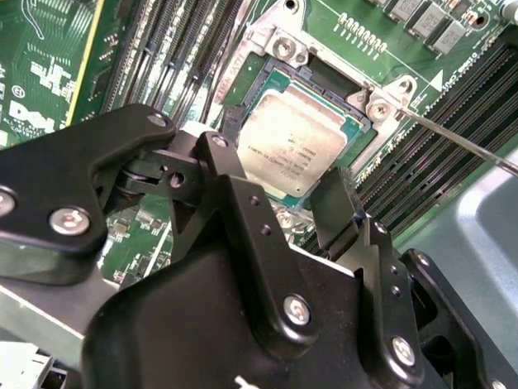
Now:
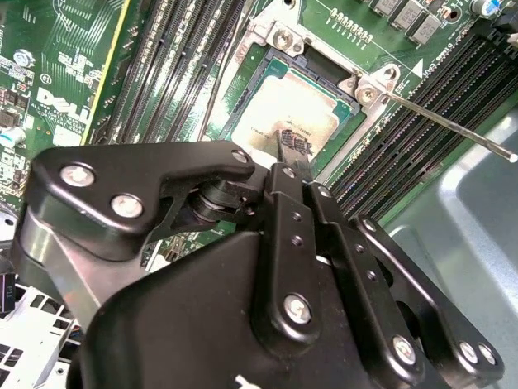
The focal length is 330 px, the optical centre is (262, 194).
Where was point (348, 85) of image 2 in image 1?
[358, 100]
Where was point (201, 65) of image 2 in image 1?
[191, 77]
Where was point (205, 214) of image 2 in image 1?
moved
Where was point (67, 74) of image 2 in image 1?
[41, 87]
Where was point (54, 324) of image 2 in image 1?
[37, 352]
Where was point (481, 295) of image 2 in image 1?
[511, 343]
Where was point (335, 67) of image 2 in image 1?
[343, 79]
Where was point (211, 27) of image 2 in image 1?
[203, 34]
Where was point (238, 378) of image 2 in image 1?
on the gripper
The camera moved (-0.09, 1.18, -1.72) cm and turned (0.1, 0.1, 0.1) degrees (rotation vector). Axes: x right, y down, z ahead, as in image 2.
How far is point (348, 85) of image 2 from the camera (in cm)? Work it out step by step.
Same point in image 1: (358, 100)
Lens distortion: small
With the camera's turn undone = (358, 100) rotated by (-0.1, -0.1, -0.1) degrees = (357, 101)
Parallax in y = 101 - 85 = 16 px
Pixels from centre = 101 - 194 = -93 px
Depth = (focal length × move down - pixels from centre × move ahead) / parallax = (330 × 1.18 - (-93) × (-1.72)) / 16 = (389.4 - 159.96) / 16 = 229.44 / 16 = 14.3 cm
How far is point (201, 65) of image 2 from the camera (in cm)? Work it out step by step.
Same point in image 1: (191, 77)
Lens distortion: small
With the camera's turn undone = (191, 77) rotated by (-0.1, -0.1, -0.1) degrees = (190, 78)
Parallax in y = 78 - 65 = 13 px
Pixels from centre = 78 - 194 = -116 px
Depth = (focal length × move down - pixels from centre × move ahead) / parallax = (330 × 1.18 - (-116) × (-1.72)) / 13 = (389.4 - 199.52) / 13 = 189.88 / 13 = 14.6 cm
